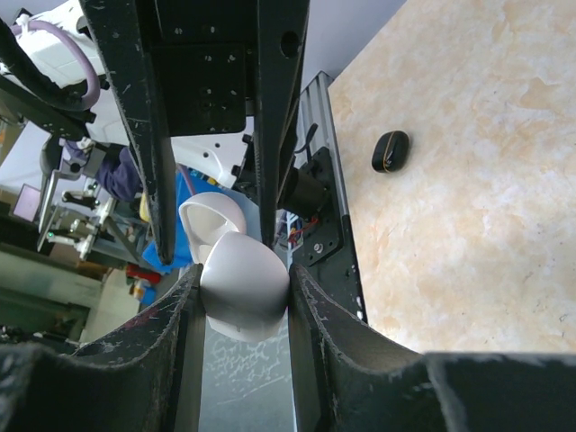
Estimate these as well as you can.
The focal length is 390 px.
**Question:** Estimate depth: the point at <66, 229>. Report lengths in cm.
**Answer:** About 324.4 centimeters.

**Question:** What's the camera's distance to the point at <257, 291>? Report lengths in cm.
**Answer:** About 11.6 centimeters.

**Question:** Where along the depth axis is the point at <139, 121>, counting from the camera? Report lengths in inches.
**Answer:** About 5.5 inches.

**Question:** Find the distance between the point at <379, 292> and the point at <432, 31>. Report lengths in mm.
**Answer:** About 359 millimeters.

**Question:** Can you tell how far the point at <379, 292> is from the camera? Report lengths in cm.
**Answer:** About 44.0 centimeters.

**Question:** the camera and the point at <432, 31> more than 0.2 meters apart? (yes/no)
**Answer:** Yes.

